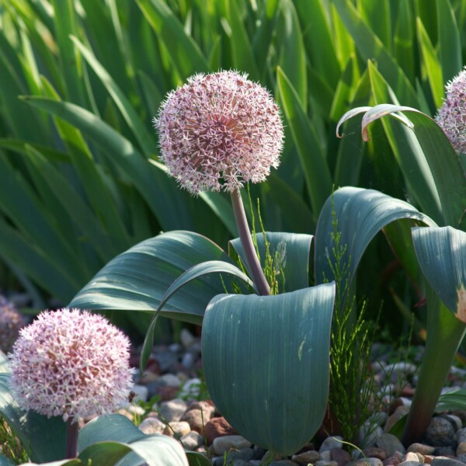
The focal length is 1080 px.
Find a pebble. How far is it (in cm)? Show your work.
Location: (229, 443)
Edges: (213, 445), (250, 442)
Span in the image = sqrt((250 - 213)**2 + (445 - 442)**2) = 37 px
True span ~ 2.7 cm
Distance = focal length * true span / span in the image = 1080 * 2.7 / 37 = 78.8 cm
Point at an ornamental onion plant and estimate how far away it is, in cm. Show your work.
Location: (221, 142)
Edges: (201, 74), (265, 294)
Span in the image = sqrt((265 - 201)**2 + (294 - 74)**2) = 229 px
True span ~ 14.3 cm
Distance = focal length * true span / span in the image = 1080 * 14.3 / 229 = 67.4 cm
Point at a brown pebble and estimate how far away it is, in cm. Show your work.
Location: (217, 429)
Edges: (205, 432), (231, 426)
Span in the image = sqrt((231 - 205)**2 + (432 - 426)**2) = 27 px
True span ~ 2.0 cm
Distance = focal length * true span / span in the image = 1080 * 2.0 / 27 = 80.0 cm
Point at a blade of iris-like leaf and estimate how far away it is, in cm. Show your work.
Location: (128, 162)
Edges: (29, 97), (192, 224)
Span in the image = sqrt((192 - 29)**2 + (224 - 97)**2) = 207 px
True span ~ 18.6 cm
Distance = focal length * true span / span in the image = 1080 * 18.6 / 207 = 97.0 cm
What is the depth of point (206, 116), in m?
0.667
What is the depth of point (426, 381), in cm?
72.7
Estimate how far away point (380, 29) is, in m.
1.017
